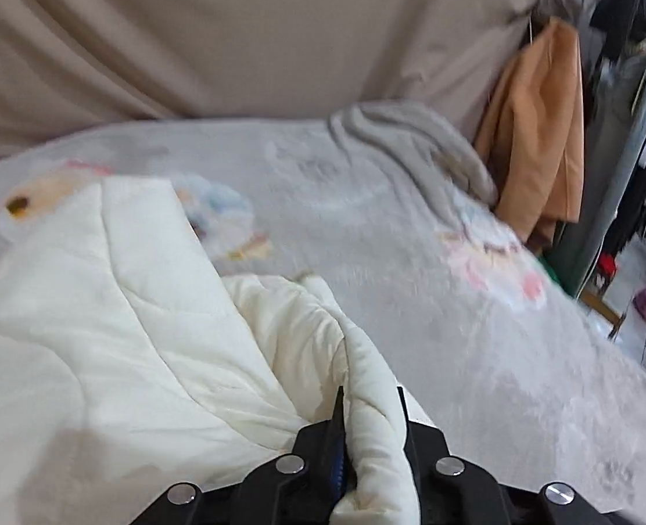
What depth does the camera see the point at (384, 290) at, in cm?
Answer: 39.2 cm.
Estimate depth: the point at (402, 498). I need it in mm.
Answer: 59 mm.
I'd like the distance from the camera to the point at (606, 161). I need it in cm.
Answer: 61.9 cm.
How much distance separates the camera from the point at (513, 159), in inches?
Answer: 24.7 in.
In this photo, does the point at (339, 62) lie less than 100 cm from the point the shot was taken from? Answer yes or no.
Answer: Yes.
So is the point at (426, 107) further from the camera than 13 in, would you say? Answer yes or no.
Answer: Yes.
